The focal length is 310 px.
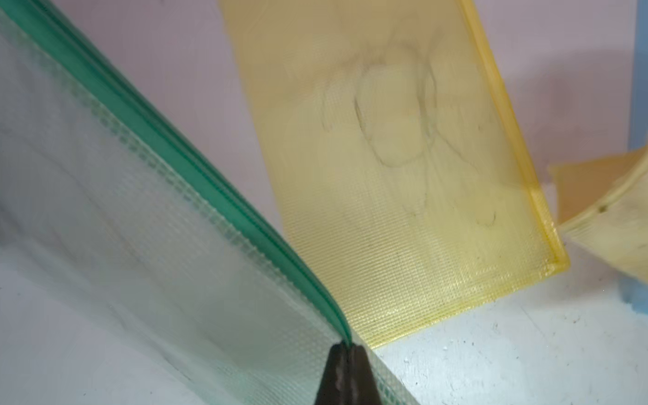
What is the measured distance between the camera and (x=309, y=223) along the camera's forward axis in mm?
284

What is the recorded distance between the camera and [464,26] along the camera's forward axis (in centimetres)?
30.5

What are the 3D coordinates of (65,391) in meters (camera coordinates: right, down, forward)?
(-0.208, 0.142, 0.269)

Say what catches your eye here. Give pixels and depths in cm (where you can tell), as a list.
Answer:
- yellow document bag (397, 155): 29.1 cm
- green zip (91, 184)

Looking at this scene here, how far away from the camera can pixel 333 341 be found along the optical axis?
0.114 meters

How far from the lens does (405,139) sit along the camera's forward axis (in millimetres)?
292

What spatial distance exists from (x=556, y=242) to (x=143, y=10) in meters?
0.446

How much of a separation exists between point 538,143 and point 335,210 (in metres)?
0.212

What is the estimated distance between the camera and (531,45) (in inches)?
12.01

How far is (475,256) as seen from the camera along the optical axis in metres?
0.282

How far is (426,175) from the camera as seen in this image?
289 mm

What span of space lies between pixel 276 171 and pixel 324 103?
0.251ft

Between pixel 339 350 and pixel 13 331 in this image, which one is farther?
pixel 13 331

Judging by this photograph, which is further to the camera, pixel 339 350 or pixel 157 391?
pixel 157 391

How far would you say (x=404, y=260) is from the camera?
0.282 meters

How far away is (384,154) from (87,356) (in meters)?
0.299

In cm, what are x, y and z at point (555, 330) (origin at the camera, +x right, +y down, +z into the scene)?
(21.4, 11.1, 27.8)
